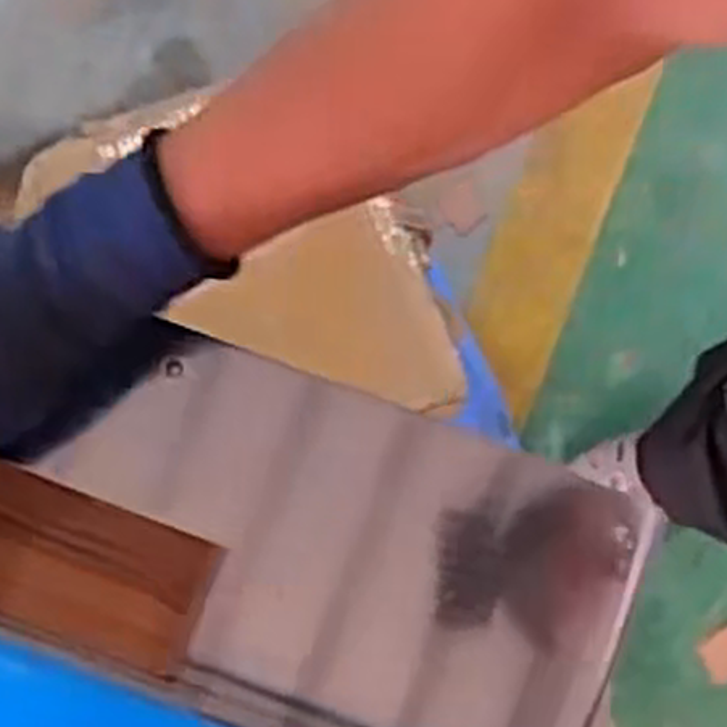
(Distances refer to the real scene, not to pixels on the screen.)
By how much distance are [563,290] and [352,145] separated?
113.8 cm

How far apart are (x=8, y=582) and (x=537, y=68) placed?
11.19 inches

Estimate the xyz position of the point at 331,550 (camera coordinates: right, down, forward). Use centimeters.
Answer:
(-4.1, 23.8, 163.3)

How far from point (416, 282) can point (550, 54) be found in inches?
22.22

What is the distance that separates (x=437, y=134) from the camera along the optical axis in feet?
1.48

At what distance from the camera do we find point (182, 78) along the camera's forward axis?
5.314 feet

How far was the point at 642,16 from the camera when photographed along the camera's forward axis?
15.63 inches

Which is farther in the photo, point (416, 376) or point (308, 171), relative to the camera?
point (416, 376)

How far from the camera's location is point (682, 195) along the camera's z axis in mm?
1526

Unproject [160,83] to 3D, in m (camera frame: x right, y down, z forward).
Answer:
(-0.247, -0.342, 1.615)

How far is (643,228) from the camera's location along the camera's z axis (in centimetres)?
153.8

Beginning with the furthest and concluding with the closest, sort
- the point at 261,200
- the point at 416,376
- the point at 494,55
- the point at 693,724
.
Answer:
the point at 693,724 → the point at 416,376 → the point at 261,200 → the point at 494,55

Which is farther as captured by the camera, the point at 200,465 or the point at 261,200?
the point at 200,465

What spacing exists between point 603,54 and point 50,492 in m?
0.27

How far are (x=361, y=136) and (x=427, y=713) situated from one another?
1.17m

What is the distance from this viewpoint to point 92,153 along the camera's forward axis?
106.8cm

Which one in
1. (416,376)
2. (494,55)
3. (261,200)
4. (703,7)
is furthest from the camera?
(416,376)

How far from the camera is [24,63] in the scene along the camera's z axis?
171.0 centimetres

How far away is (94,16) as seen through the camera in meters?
1.71

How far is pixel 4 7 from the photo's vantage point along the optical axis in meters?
1.70

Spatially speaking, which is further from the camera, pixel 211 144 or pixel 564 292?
pixel 564 292

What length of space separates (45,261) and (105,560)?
0.389 ft

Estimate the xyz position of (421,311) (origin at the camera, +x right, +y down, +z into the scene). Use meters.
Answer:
(0.045, -0.039, 0.991)
